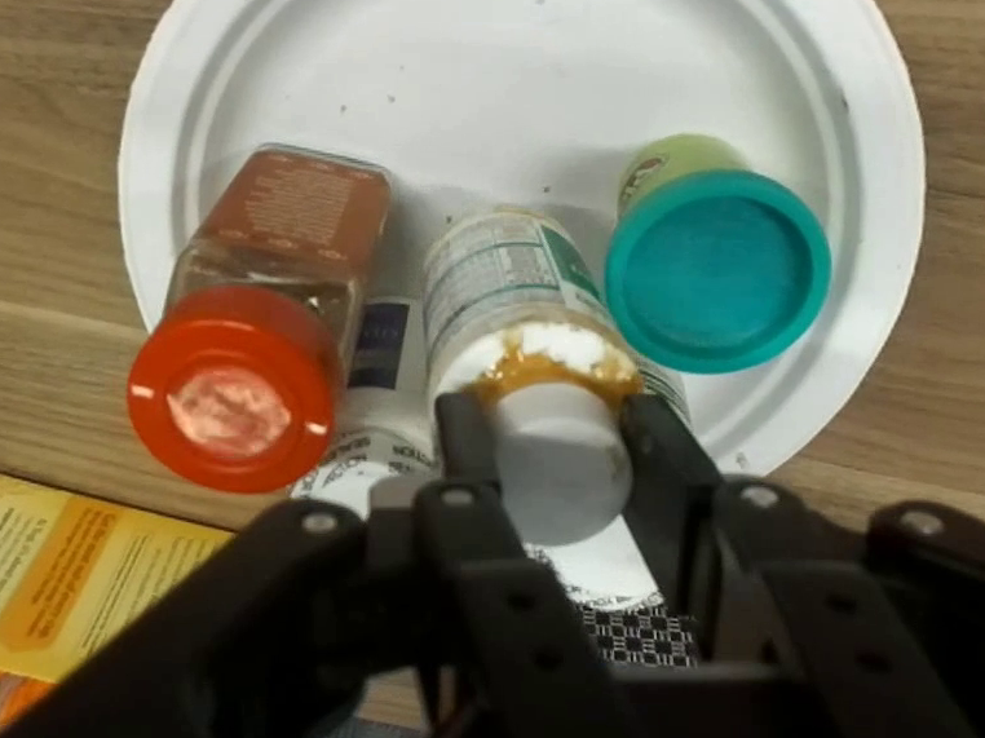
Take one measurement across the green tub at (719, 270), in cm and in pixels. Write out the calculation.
Real span ≈ 5.1 cm
Edges: (612, 238), (830, 281)
Span in the image = sqrt((830 - 612)^2 + (281 - 238)^2) = 222 px
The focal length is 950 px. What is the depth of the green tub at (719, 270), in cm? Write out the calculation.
Distance from the camera = focal length * real span / span in the image = 950 * 5.1 / 222 = 21.8 cm
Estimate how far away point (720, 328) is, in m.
0.23
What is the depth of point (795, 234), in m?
0.22
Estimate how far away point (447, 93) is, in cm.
26.6
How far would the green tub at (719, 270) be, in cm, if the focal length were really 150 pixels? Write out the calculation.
Distance from the camera = focal length * real span / span in the image = 150 * 5.1 / 222 = 3.4 cm
